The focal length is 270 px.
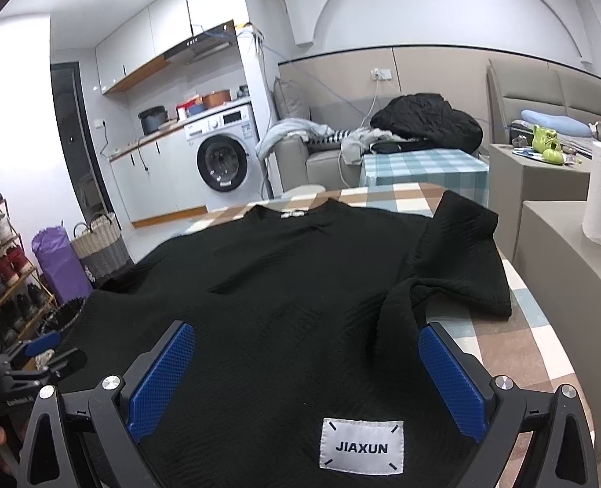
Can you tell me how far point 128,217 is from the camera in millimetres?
3187

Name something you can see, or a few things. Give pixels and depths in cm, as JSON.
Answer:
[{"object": "checked table", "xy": [527, 342], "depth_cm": 18.3}, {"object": "white JIAXUN label", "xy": [362, 446], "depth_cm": 14.2}]

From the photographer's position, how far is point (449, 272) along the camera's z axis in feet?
0.924

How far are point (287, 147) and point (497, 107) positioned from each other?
240.3cm

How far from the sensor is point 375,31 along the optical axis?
7.145 ft

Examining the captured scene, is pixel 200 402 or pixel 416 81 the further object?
pixel 416 81

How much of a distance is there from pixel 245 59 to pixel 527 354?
8.503 ft

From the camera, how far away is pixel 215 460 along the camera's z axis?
0.142m

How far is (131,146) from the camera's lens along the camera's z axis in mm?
2750

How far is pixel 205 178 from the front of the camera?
247.4cm

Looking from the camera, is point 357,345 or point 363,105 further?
point 363,105

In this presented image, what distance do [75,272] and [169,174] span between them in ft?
5.653

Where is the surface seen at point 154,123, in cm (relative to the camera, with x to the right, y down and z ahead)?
(-176.7, -146.8, 269.4)

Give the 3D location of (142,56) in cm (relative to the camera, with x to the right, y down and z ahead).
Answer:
(-203.7, -241.5, 239.3)

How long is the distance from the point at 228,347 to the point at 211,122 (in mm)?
2622

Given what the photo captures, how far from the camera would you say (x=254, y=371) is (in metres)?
0.214

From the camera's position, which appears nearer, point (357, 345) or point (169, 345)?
point (169, 345)

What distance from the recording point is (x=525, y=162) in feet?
1.869
